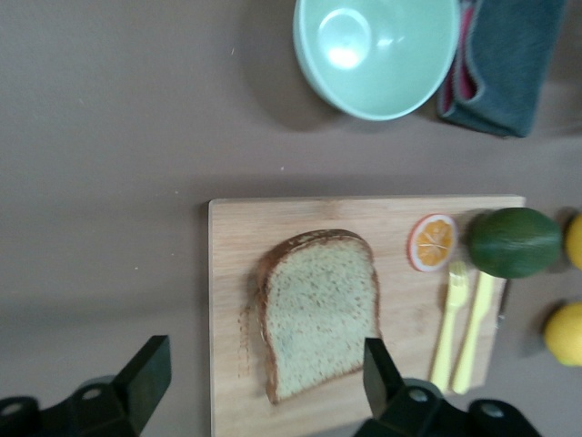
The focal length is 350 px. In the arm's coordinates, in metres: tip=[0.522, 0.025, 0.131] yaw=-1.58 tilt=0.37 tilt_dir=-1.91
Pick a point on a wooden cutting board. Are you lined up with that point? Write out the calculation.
Wooden cutting board: pixel (237, 272)
Spot straight below the gripper: (224, 263)
Gap right in the image ≈ 0.010 m
Gap up in the image ≈ -0.010 m
Image right, in the arm's axes = (cos(yaw), sin(yaw)) = (cos(-1.58), sin(-1.58)) = (-0.009, -1.000)
Image up, in the arm's axes = (-sin(yaw), cos(yaw)) = (1.000, -0.009)
Move = gap right × image right + gap up × image up = 0.010 × (-0.009, -1.000) + (-0.010) × (1.000, -0.009) = (-0.010, -0.010) m
Target = tip + move = (0.522, 0.025) + (-0.010, -0.010) = (0.512, 0.015) m
Distance to move = √((-0.010)² + (-0.010)²) = 0.014 m
Lined up (within 0.02 m)? 0.014 < 0.02, so yes
